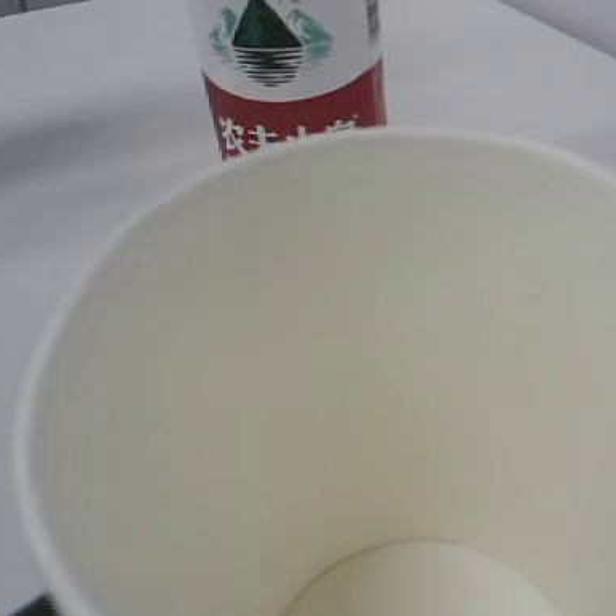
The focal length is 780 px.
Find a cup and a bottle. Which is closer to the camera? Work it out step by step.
Cup: at (390, 431), depth: about 14.1 cm
Bottle: at (294, 71), depth: about 24.9 cm
Depths: 14.1 < 24.9
Closer to the camera: cup
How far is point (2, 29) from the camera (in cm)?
62.2
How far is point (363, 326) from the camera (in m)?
0.124
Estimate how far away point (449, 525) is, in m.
0.157
